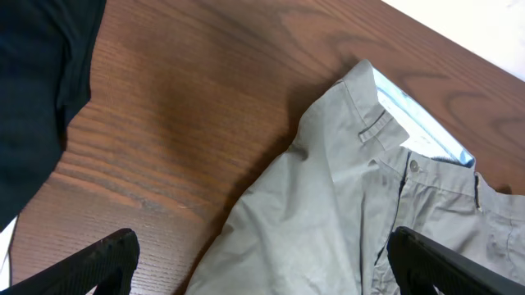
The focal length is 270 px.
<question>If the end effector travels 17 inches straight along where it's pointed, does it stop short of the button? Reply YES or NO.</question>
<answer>NO.</answer>
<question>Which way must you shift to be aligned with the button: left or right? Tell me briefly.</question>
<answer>In the photo, the button is found to the right of the gripper.</answer>
